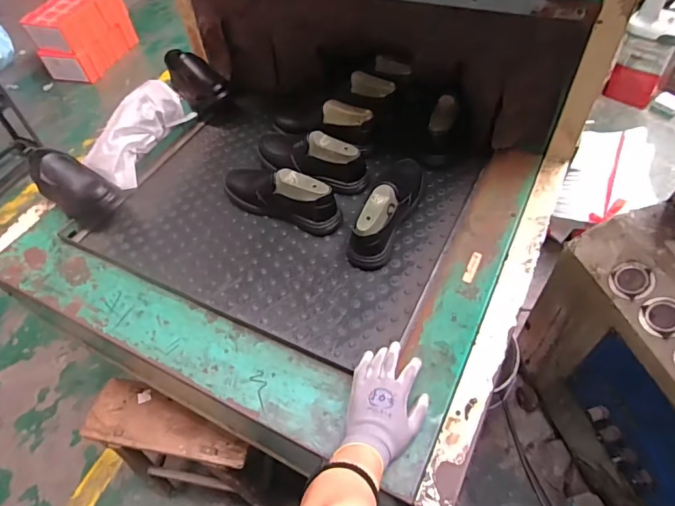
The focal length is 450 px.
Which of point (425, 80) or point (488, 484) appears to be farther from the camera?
point (488, 484)

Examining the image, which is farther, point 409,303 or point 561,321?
point 561,321

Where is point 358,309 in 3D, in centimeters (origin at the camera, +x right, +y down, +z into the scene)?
(3.8, 10.1, 80.0)

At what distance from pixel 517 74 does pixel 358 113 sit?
339mm

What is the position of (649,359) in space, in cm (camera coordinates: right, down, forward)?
(68.8, 23.5, 98.2)

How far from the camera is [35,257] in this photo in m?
0.899

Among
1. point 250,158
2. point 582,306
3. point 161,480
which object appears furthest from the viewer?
point 161,480

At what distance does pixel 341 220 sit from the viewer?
91.8 centimetres

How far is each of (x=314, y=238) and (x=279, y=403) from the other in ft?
1.147

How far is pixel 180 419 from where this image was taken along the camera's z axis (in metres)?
1.145

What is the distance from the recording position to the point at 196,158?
3.586 feet

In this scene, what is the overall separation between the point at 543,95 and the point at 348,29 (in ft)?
1.513

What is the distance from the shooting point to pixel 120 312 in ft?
2.642

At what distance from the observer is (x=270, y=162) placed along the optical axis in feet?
3.296

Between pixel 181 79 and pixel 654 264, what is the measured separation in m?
1.251

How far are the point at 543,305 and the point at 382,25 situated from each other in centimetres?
93.4

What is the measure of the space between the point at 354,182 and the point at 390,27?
1.188 feet

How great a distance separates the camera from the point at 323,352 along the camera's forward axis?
75.0cm

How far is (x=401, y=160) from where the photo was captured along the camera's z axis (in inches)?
39.96

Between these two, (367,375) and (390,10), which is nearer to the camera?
(367,375)

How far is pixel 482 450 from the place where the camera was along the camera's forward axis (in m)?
1.467

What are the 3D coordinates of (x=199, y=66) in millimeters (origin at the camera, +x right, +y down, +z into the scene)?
(-353, -476, 1136)

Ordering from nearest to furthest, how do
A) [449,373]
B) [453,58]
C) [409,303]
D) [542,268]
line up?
[449,373] → [409,303] → [453,58] → [542,268]
